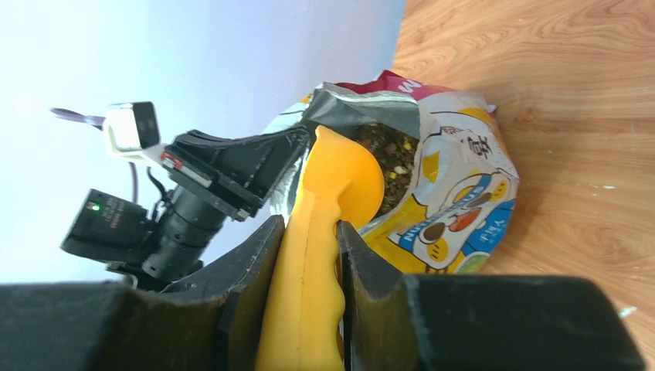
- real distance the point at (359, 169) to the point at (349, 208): 2.4 cm
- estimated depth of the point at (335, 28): 76.5 cm
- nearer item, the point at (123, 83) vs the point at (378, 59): the point at (123, 83)
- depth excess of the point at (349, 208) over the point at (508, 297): 14.0 cm
